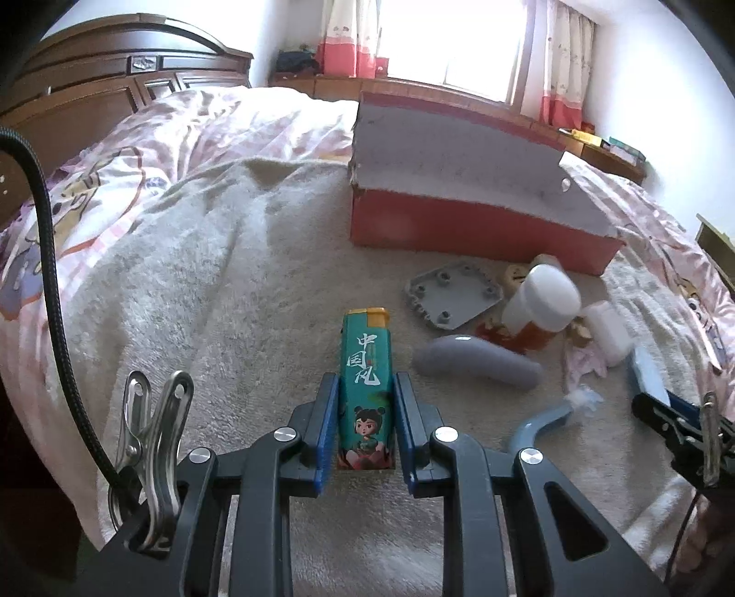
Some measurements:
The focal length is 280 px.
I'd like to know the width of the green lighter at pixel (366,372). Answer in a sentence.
The estimated width of the green lighter at pixel (366,372) is 22 mm.

